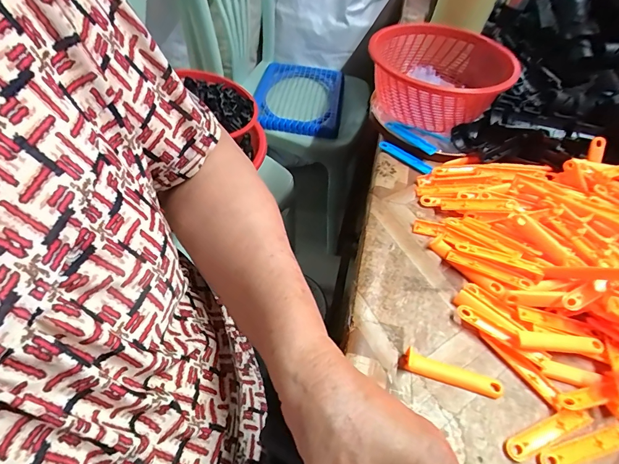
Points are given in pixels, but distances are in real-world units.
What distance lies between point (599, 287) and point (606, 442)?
0.120 m

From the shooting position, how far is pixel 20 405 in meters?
0.138

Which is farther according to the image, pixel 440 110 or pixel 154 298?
pixel 440 110

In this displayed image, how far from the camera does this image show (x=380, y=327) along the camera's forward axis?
30.0 cm

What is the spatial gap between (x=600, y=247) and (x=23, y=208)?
0.426 m

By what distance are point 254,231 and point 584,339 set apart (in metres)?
0.284

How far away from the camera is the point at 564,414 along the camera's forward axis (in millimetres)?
265

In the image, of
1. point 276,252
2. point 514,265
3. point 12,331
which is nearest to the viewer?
point 12,331

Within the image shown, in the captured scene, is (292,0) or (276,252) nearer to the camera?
(276,252)

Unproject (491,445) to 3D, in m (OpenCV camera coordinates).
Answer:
(0.129, 0.151, 0.252)

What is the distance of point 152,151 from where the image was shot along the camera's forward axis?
0.248 meters

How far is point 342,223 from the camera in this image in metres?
1.182

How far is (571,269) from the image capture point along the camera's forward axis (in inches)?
12.27

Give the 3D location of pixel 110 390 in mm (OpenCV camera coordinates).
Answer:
(-95, 75, 170)

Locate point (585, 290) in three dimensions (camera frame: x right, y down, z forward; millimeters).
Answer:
(234, 50, 302)

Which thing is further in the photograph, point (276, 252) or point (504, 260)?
point (504, 260)

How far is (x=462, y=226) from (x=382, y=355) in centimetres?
16.7

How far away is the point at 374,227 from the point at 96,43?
272mm

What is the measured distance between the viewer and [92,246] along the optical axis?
0.168m

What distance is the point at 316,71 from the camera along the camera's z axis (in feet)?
3.670

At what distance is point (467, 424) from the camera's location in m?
0.260

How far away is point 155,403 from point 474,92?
0.419 meters

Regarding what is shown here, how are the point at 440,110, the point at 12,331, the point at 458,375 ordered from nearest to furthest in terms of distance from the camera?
1. the point at 12,331
2. the point at 458,375
3. the point at 440,110
